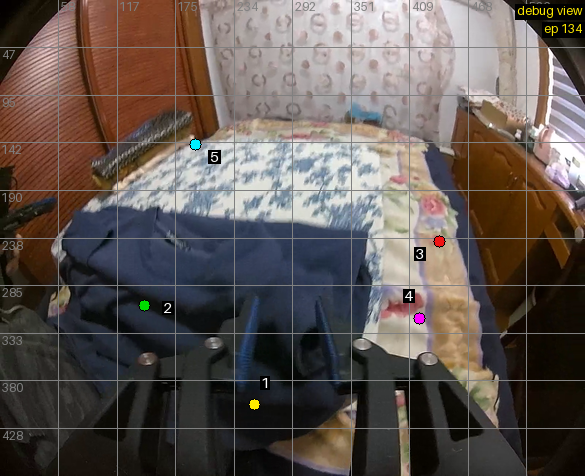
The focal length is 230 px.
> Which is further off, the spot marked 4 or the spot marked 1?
The spot marked 4
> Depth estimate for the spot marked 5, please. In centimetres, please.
52.9 cm
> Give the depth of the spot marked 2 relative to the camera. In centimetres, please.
18.2 cm
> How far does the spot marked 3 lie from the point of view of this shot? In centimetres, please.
56.3 cm
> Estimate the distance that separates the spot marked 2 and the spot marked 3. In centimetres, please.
71.0 cm
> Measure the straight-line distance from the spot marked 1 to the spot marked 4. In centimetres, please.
41.7 cm
